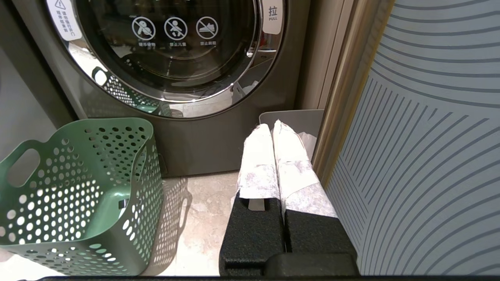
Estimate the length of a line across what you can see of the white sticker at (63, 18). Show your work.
True span: about 5.0 cm
Edges: (53, 22), (74, 15)
Span in the image = sqrt((74 - 53)^2 + (22 - 15)^2) = 22 px
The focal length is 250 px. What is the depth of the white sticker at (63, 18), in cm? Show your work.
Distance = focal length * true span / span in the image = 250 * 5.0 / 22 = 56.8 cm
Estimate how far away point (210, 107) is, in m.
0.751
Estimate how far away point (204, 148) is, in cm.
87.4
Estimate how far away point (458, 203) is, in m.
0.253
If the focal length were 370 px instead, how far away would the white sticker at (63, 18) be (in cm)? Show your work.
Distance = focal length * true span / span in the image = 370 * 5.0 / 22 = 84.1 cm
